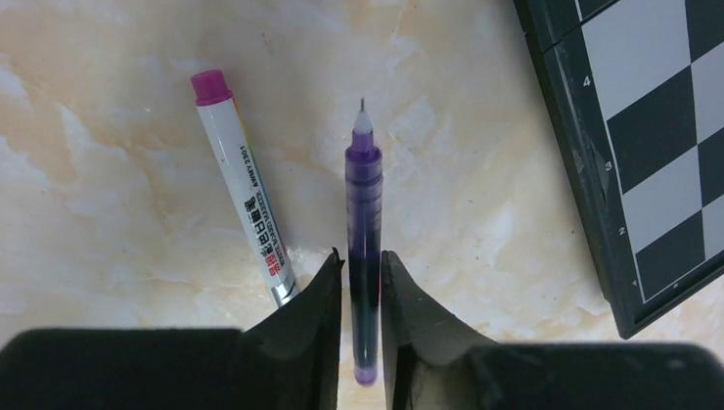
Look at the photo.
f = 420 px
What's the difference between how far point (656, 43) is and how far point (79, 85) is from the camera? I need it in metres. Digits only.
0.023
I'd like the distance from the camera to the capped white pen at pixel (240, 202). I need it in metres. Digits only.
0.131
the depth at the purple pen at pixel (364, 186)? I need it in metres. Digits only.
0.113
